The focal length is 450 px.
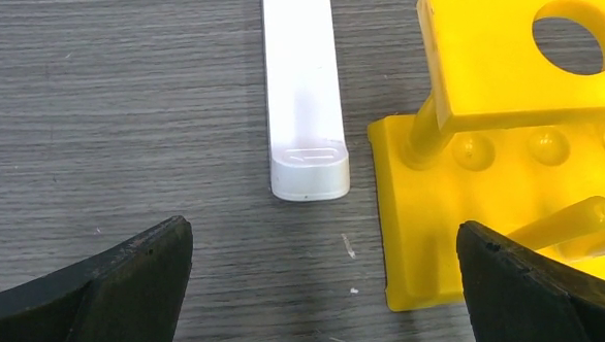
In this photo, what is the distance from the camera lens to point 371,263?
6.89 inches

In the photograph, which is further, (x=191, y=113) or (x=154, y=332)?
(x=191, y=113)

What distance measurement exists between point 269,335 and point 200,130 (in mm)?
90

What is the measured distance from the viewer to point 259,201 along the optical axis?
185 millimetres

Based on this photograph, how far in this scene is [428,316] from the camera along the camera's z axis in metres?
0.167

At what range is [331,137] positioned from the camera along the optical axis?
0.170m

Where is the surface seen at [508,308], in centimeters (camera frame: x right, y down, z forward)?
(5.0, 3.3, 10.4)

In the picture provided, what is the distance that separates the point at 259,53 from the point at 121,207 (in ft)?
0.299

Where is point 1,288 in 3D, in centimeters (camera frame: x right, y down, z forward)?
(-11.5, 4.5, 17.6)

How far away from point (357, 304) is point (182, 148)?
9.7 cm

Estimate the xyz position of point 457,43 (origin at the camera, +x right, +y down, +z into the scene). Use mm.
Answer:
(37, -30, 103)

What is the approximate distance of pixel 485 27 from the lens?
10.5 cm

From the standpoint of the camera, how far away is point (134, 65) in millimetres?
208

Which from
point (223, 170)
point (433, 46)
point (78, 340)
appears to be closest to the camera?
point (78, 340)

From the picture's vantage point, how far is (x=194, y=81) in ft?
0.671

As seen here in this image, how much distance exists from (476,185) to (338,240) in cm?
5.8

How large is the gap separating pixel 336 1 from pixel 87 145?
132mm

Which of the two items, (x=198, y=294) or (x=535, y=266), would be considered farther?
(x=198, y=294)

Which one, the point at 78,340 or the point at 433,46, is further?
the point at 433,46

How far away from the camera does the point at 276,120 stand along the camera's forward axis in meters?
0.172

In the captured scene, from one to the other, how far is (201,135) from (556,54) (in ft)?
0.557

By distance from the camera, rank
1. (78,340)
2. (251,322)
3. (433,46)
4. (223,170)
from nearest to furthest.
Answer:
(78,340), (433,46), (251,322), (223,170)

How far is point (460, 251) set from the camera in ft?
0.475
